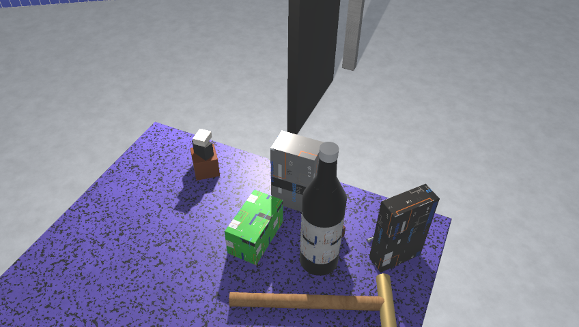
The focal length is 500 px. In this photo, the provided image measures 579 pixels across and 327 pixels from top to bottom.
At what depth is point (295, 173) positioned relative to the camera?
989mm

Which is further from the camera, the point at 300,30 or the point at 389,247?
the point at 300,30

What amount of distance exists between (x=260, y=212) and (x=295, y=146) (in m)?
0.146

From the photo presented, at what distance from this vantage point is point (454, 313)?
1.723 m

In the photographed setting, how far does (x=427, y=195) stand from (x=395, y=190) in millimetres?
1274

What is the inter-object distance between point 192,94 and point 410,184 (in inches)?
47.38

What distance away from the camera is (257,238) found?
0.927m

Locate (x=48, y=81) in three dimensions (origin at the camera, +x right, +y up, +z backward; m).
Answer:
(-1.286, 0.439, -2.655)

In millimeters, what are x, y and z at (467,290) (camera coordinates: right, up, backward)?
(640, -458, -1788)

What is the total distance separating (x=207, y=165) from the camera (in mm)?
1103

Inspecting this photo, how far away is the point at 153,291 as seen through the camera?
0.926 m

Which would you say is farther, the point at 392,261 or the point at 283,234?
the point at 283,234

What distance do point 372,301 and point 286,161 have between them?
0.307m

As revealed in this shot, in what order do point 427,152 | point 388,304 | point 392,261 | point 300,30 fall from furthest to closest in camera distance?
point 427,152 → point 300,30 → point 392,261 → point 388,304

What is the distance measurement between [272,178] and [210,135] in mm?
175

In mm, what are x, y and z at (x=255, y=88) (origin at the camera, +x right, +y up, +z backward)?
(-183, 400, -2633)

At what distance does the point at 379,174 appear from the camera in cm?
219.6

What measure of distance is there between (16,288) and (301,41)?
1.438 metres

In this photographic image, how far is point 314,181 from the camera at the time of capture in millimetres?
818

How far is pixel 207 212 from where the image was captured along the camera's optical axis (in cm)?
106.2

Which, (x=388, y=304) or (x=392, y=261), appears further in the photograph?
(x=392, y=261)

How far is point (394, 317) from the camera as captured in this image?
0.869 meters

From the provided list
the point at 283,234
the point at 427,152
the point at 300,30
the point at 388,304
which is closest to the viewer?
the point at 388,304
